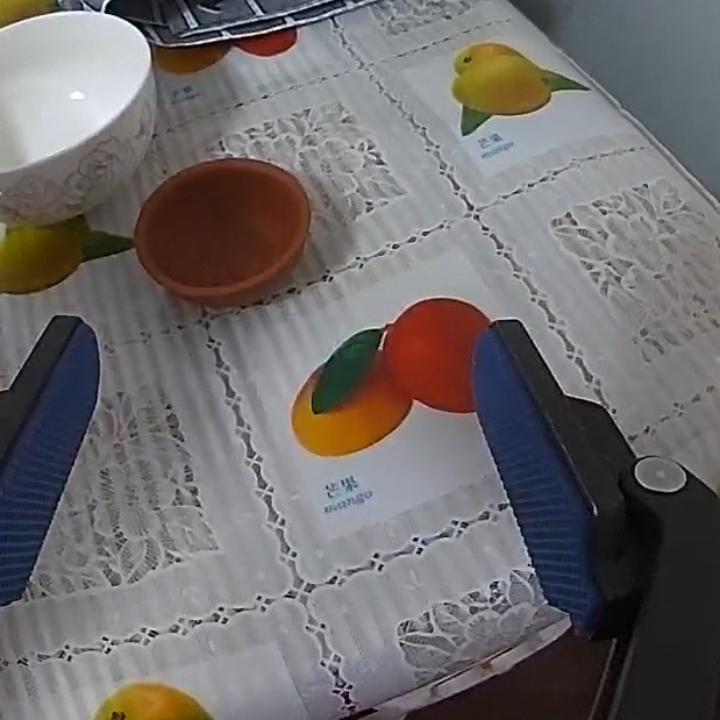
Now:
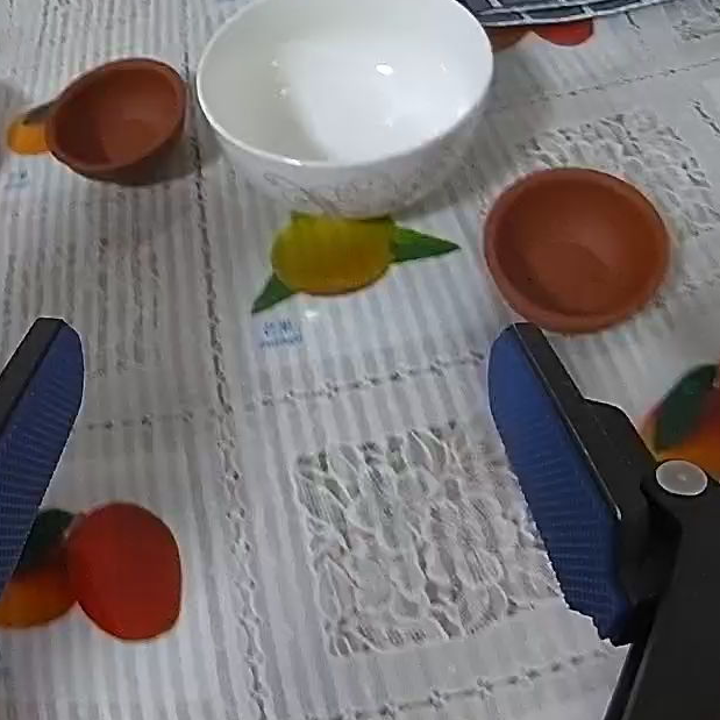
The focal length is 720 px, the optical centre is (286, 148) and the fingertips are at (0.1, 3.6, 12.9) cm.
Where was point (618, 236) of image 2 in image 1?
[267, 216]
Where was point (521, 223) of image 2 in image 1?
[173, 213]
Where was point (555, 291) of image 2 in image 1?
[204, 271]
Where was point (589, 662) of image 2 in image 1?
[250, 614]
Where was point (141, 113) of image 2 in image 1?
out of view
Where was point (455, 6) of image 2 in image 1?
[131, 29]
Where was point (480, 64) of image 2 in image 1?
[138, 75]
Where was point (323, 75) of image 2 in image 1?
[28, 106]
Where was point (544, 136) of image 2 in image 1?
[231, 138]
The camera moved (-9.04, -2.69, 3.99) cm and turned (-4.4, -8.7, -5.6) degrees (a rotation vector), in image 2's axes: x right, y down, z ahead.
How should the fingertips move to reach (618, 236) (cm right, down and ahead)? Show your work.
In image 1: (267, 216)
Lens distortion: too large to triangulate
Depth ≈ 25.8 cm
Right of the camera ≈ 12.9 cm
Down from the camera ≈ 3.4 cm
Offset = (right, down, depth) − fingertips = (12.9, 3.4, 25.8) − (0.1, 3.6, 12.9) = (12.8, -0.2, 12.9) cm
Is that point where the fingertips would close? no
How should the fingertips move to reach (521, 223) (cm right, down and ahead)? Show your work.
In image 1: (173, 213)
Lens distortion: small
Without the rotation = (173, 213) rotated by (4.4, 8.7, 5.6) degrees = (280, 151)
Shift in x = 280 − 521 = -241 px
Pixels from centre = 280 − 286 = -6 px
Depth = (focal length × move right − pixels from centre × move ahead) ÷ shift = (720 × (-9.04) − (-6) × 3.99) ÷ (-241) = (-6508.8 − (-23.94)) ÷ (-241) = -6484.86 ÷ (-241) = 26.9 cm
Right of the camera ≈ 9.2 cm
Down from the camera ≈ 2.9 cm
Offset = (right, down, depth) − fingertips = (9.2, 2.9, 26.9) − (0.1, 3.6, 12.9) = (9.1, -0.7, 14.0) cm
Is that point where the fingertips would close? no
